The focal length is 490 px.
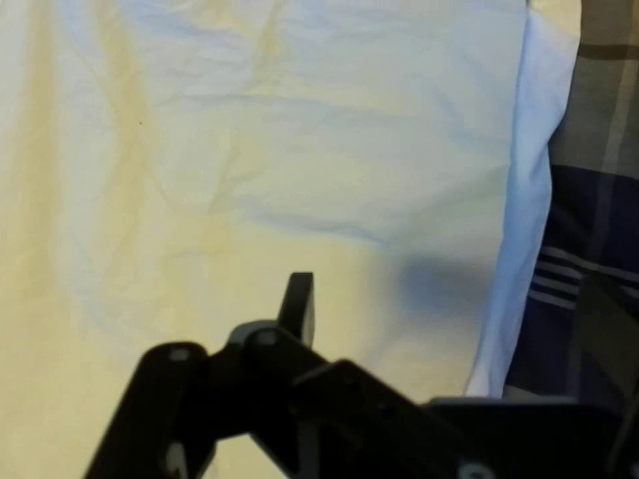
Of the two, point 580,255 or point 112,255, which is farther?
point 580,255

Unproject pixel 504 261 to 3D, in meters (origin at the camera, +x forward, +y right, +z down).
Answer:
(0.273, 0.106, 0.013)

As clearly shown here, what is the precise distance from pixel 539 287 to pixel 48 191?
325 millimetres

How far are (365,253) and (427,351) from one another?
5.8 centimetres

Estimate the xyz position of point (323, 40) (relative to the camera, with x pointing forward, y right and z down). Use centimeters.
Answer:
(30.4, 0.3, -12.3)

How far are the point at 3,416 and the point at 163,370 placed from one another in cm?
25.8

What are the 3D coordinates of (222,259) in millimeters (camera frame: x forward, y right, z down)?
(261, -51, 11)

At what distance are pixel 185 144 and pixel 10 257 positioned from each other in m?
0.143

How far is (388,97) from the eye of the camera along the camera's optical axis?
28.2cm

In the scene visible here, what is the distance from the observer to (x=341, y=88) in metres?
0.287

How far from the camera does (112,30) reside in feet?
1.108

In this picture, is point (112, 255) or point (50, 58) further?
point (50, 58)

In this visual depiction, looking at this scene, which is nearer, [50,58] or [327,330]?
[327,330]

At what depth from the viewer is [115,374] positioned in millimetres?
263

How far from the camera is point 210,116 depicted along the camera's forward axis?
0.290 metres

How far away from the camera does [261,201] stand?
26.5cm

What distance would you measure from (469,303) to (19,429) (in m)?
0.263

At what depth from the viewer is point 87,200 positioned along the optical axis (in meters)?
0.298

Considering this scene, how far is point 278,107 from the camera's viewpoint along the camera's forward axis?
0.935 feet

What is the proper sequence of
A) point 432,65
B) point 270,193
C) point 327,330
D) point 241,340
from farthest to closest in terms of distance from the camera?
point 432,65, point 270,193, point 327,330, point 241,340

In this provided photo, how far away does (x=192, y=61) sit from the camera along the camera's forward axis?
12.15 inches

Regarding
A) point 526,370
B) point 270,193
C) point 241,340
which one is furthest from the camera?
point 526,370

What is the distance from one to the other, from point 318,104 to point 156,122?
97 mm
